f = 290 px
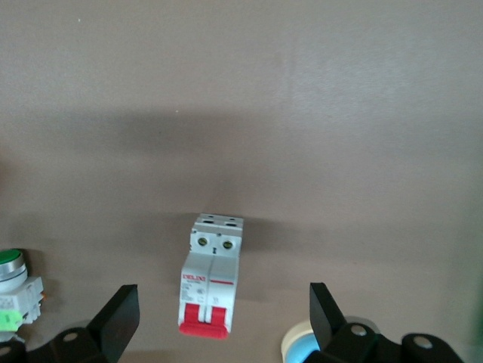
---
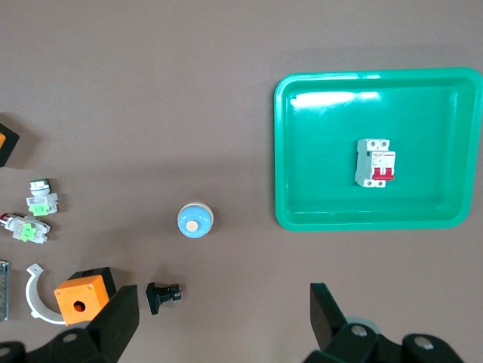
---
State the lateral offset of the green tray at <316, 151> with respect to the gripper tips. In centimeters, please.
Right: 14.4 cm
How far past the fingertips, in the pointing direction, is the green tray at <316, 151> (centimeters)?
35.8 cm
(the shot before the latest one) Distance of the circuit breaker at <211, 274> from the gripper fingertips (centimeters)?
2.8 cm
